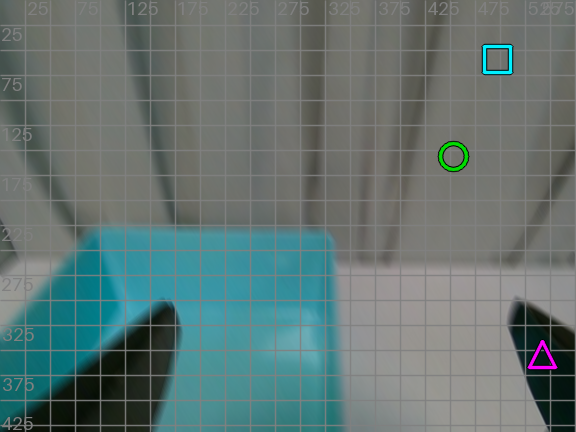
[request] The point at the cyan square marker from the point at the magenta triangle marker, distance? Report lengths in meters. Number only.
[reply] 0.366
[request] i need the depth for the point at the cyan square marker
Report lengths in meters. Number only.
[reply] 0.375
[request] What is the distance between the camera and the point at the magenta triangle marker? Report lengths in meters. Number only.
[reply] 0.086
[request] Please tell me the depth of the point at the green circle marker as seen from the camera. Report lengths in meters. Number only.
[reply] 0.434
